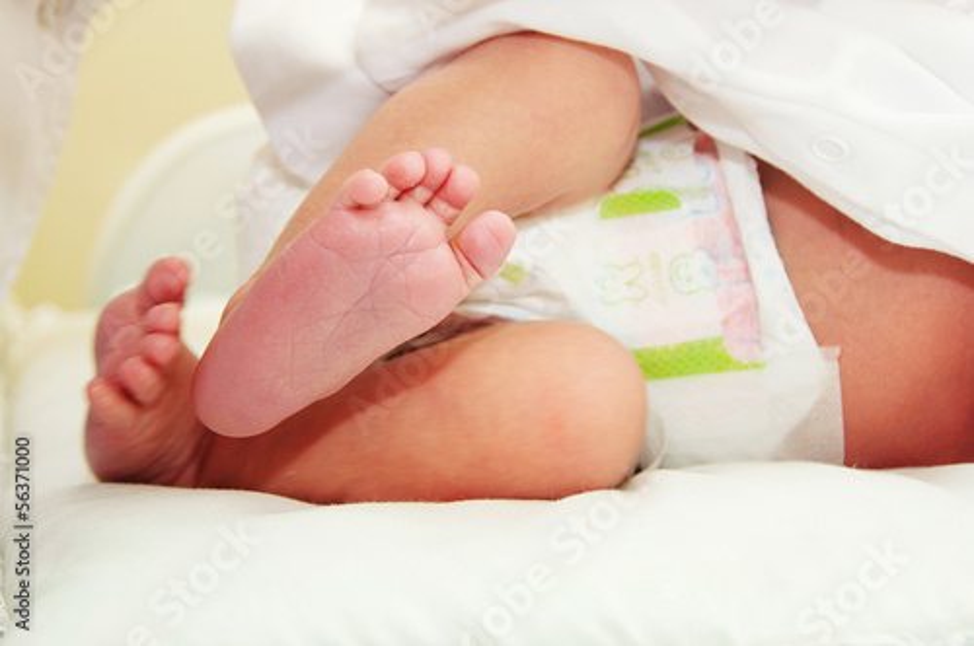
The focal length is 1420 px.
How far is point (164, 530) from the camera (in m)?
0.32
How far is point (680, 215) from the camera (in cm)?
36.8
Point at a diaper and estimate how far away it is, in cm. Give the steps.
Pixel: (684, 304)
Endpoints: (591, 203), (828, 460)
Span in the image = sqrt((828 - 591)**2 + (460 - 203)**2) = 350 px
Physical span ~ 9.0 cm
Distance from the camera = focal length * physical span / span in the image = 1420 * 9.0 / 350 = 36.5 cm
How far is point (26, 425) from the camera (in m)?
0.43
